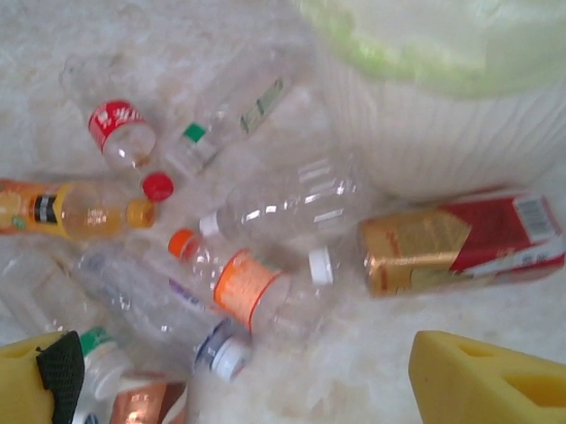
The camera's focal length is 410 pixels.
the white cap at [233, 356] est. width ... 32 millimeters.
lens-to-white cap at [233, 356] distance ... 320 millimeters.
